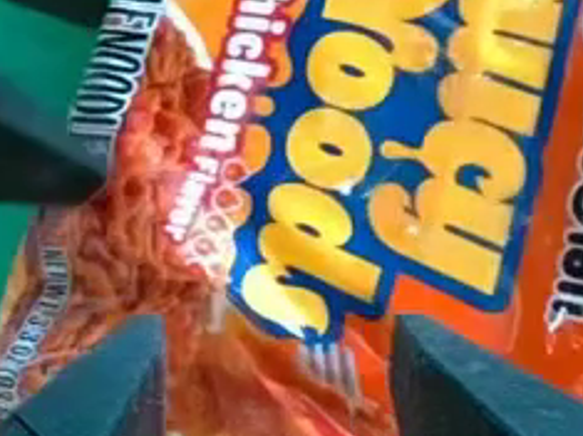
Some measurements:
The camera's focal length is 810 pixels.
Looking through the camera, the spot at [472, 40] is about 124 mm away.
Subtracting the depth of the spot at [35, 434] from that of the spot at [256, 191] gives 61 mm.
Relative to the camera, the orange noodle packet located at [427, 204] sits at a depth of 122 mm.
From the lens, the spot at [331, 174] is about 127 mm away.
The scene depth at the spot at [569, 268] is 113 mm.
